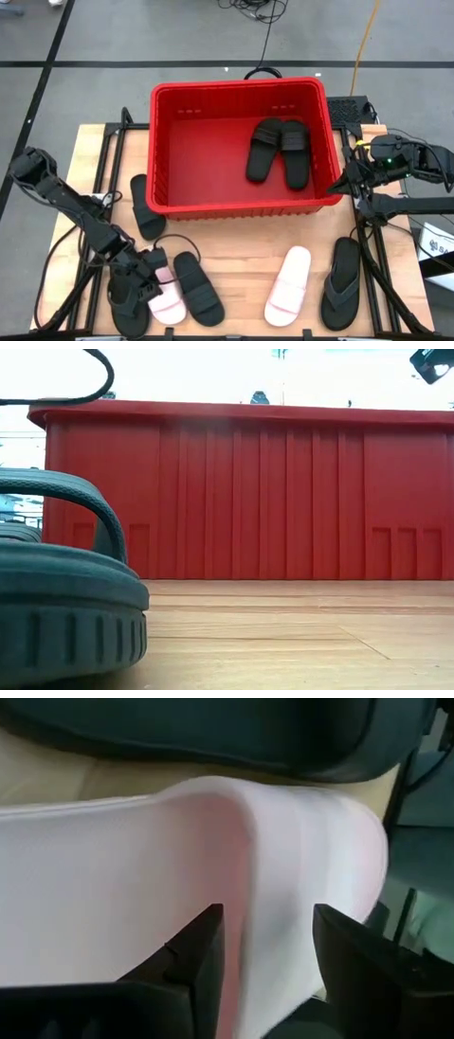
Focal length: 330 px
In 3D, how far are the fingertips from the pale pink slide at column 62, row 895 in cm?
7.1 centimetres
